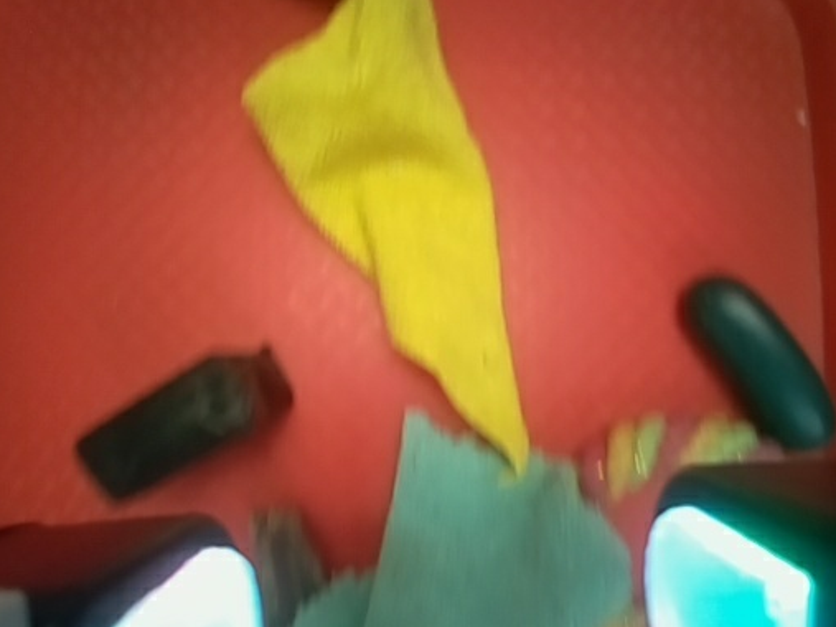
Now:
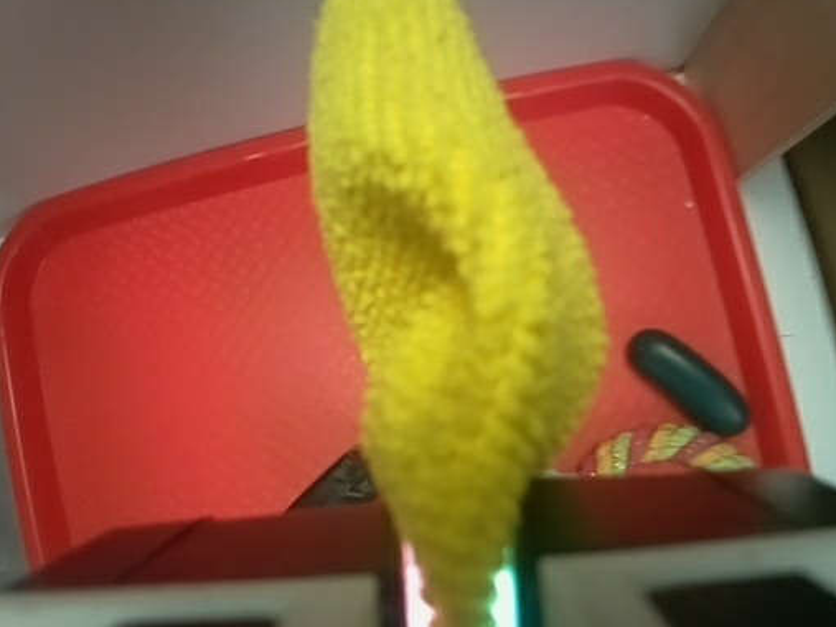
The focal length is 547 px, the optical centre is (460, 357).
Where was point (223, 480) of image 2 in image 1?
[41, 372]
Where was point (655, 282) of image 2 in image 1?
[738, 214]
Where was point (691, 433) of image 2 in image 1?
[748, 438]
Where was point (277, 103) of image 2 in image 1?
out of view
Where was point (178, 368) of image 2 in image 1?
[11, 191]
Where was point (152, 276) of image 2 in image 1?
[9, 52]
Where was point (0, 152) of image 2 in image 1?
out of view
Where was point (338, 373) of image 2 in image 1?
[246, 244]
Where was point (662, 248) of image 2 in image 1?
[755, 168]
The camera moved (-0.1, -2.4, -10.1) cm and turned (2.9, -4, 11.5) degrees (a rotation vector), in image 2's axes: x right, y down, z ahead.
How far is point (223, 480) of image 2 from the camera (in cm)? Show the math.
In image 1: (41, 372)
Lens distortion: too large to triangulate
Depth: about 29.2 cm
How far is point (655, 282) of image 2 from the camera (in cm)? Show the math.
In image 1: (738, 214)
Lens distortion: small
Without the rotation = (738, 214) rotated by (-2.9, 4, -11.5) degrees = (750, 181)
Parallax in y = 181 - 282 = -101 px
Pixels from centre = 181 - 357 = -176 px
Depth = (focal length * move down - pixels from centre * move ahead) / parallax = (547 * (-2.4) - (-176) * (-10.1)) / (-101) = (-1312.8 - 1777.6) / (-101) = -3090.4 / (-101) = 30.6 cm
